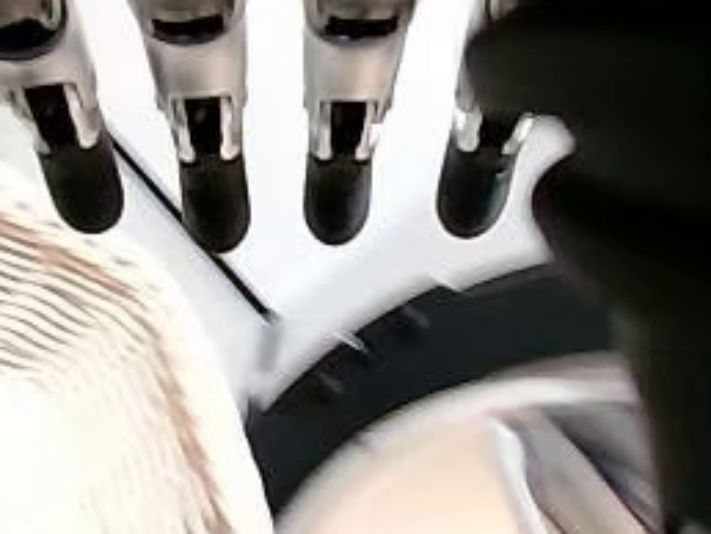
**How far off is the spot at 147,529 from whoever took this picture?
A: 159 mm
B: 616 mm
C: 313 mm
D: 81 mm**
C

**Estimate the camera's range to the spot at 28,61.
A: 69 mm
B: 127 mm**
B

**Let me know the depth of the spot at 676,496.
A: 132 mm
B: 20 mm
C: 70 mm
D: 37 mm**
C

**How far from the camera would you say the spot at 125,315 is?
A: 324 mm
B: 628 mm**
A

**In this picture, how far from the camera is the spot at 216,474?
A: 314 mm
B: 104 mm
C: 181 mm
D: 546 mm**
A

**I want to know how far the spot at 709,452 is from the camera.
A: 31 mm
B: 7 mm
C: 15 mm
D: 66 mm**
D

